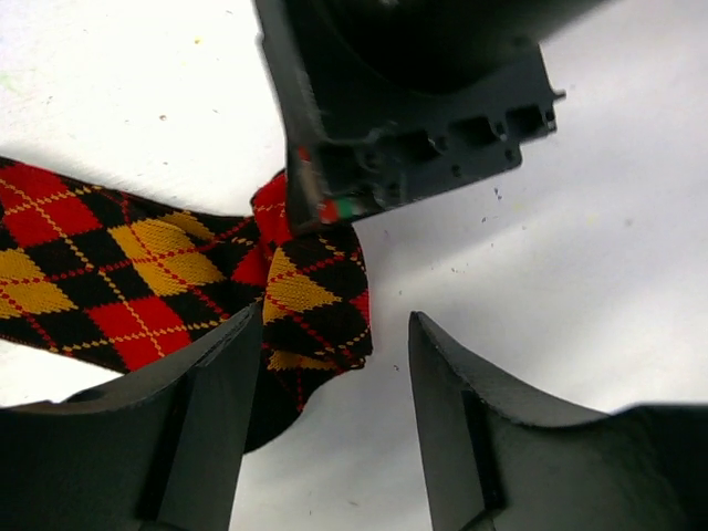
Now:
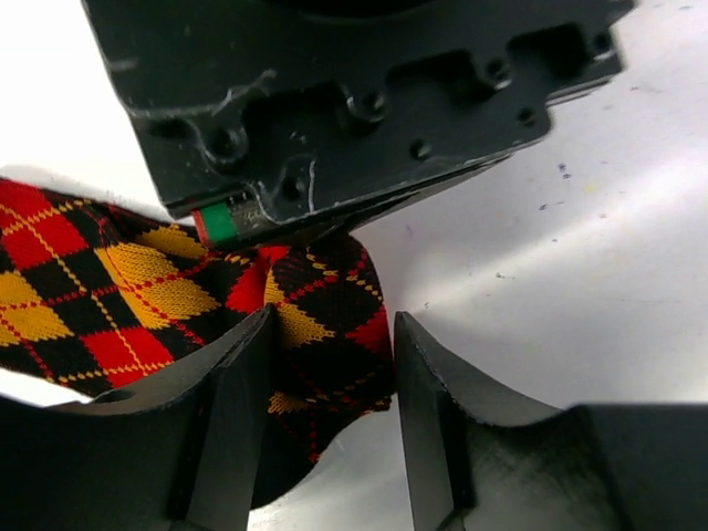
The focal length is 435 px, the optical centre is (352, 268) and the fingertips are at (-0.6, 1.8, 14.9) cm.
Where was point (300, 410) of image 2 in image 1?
[291, 369]
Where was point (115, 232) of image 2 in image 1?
[139, 211]
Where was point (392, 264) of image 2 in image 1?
[372, 257]
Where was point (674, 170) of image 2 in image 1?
[568, 195]
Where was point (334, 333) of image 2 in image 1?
[341, 299]
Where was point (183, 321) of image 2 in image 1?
[199, 287]
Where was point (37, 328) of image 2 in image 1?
[39, 301]
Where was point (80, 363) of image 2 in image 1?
[84, 333]
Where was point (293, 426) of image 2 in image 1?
[286, 381]
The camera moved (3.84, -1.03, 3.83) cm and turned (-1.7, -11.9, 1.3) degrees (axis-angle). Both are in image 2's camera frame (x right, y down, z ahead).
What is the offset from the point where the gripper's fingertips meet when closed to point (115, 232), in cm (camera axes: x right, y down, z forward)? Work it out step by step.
Match in image 1: (139, 211)
Lens distortion: small
With the camera's turn undone = (139, 211) rotated by (1.7, 11.9, -1.3) degrees = (240, 206)
Shift in x = 240 - 115 = 125 px
Pixels from centre = 240 - 352 = -112 px
Depth = (focal length * move right - pixels from centre * move ahead) / shift = (435 * 3.84 - (-112) * 3.83) / 125 = (1670.4 - (-428.96)) / 125 = 2099.36 / 125 = 16.8 cm
Right of the camera = (x - centre x) * depth / focal length = (115 - 352) * 16.8 / 435 = -9.2 cm
Down from the camera = (y - centre y) * depth / focal length = (232 - 268) * 16.8 / 435 = -1.4 cm
Offset = (right, down, depth) - fingertips = (-9.2, -1.4, 16.8) - (-0.6, 1.8, 14.9) = (-8.6, -3.2, 1.9) cm
Is that point where the fingertips would close? no
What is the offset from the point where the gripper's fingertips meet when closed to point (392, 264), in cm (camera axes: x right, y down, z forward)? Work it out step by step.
Match in image 1: (372, 257)
Lens distortion: small
With the camera's turn undone = (372, 257) rotated by (1.7, 11.9, -1.3) degrees = (464, 242)
Shift in x = 464 - 392 = 72 px
Pixels from centre = 464 - 352 = 112 px
Depth = (focal length * move right - pixels from centre * move ahead) / shift = (435 * 3.84 - 112 * 3.83) / 72 = (1670.4 - 428.96) / 72 = 1241.44 / 72 = 17.2 cm
Right of the camera = (x - centre x) * depth / focal length = (392 - 352) * 17.2 / 435 = 1.6 cm
Down from the camera = (y - centre y) * depth / focal length = (264 - 268) * 17.2 / 435 = -0.2 cm
Offset = (right, down, depth) - fingertips = (1.6, -0.2, 17.2) - (-0.6, 1.8, 14.9) = (2.2, -2.0, 2.3) cm
Is that point where the fingertips would close? no
